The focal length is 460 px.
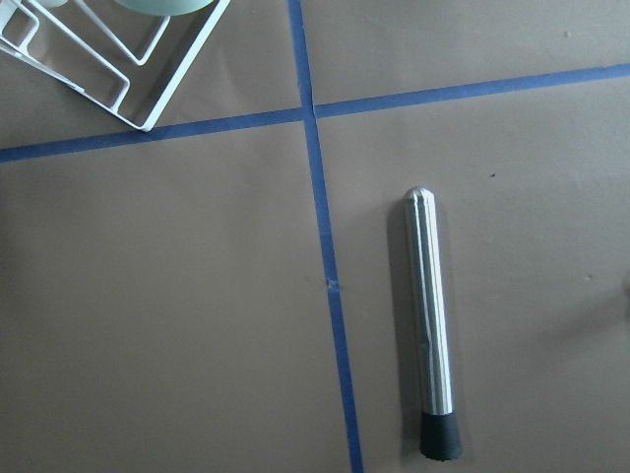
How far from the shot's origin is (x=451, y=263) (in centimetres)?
36.2

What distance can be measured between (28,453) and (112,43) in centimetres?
32.2

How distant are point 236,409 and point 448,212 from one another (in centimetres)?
22.8

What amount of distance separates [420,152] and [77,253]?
27.4 cm

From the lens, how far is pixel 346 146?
0.351m

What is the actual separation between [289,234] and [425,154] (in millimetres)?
122

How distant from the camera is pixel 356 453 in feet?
1.212

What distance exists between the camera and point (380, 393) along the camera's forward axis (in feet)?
1.203

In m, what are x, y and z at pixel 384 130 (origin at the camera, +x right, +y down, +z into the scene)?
(0.053, -0.083, 0.351)

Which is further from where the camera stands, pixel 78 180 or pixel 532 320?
pixel 532 320

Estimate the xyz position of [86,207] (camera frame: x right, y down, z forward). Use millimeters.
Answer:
(-173, -24, 346)

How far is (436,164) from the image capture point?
0.355m

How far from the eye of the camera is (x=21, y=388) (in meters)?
0.353

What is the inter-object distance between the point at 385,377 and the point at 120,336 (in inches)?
8.26

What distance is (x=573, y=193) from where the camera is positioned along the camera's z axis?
361 millimetres

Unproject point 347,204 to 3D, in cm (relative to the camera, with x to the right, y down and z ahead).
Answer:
(2.5, -2.7, 35.5)

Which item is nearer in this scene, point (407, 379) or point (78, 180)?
point (78, 180)

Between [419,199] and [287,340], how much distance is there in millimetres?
149

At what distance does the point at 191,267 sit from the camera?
1.159ft

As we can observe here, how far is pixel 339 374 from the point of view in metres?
0.364
